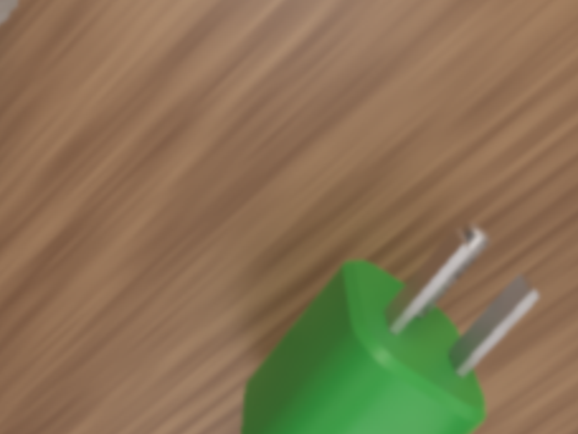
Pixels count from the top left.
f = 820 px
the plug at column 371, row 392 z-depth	4.5 inches
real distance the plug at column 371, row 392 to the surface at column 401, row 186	1.5 inches
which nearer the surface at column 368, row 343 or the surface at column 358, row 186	The surface at column 368, row 343
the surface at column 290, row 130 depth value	5.3 inches
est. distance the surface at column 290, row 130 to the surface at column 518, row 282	1.7 inches
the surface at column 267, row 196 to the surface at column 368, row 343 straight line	1.4 inches
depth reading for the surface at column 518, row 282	4.8 inches
